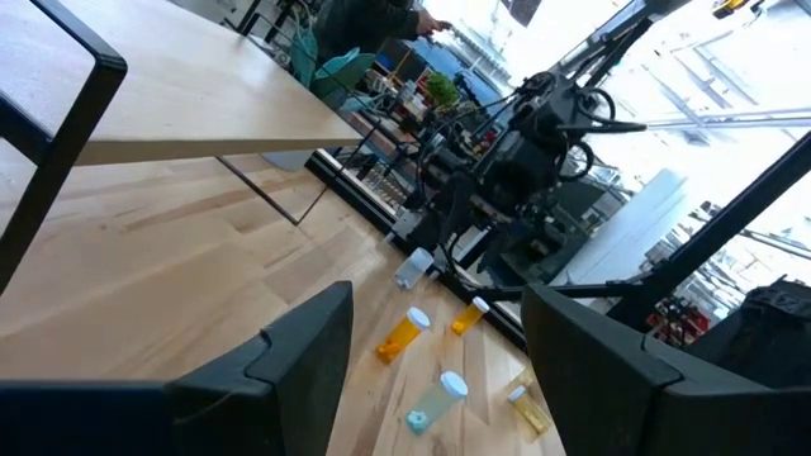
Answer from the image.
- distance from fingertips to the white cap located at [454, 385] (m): 0.29
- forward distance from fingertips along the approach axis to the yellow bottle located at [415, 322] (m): 0.28
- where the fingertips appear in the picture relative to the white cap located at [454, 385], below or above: above
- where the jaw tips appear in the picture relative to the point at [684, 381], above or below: above
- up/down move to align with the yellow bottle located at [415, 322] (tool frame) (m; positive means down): 0.18
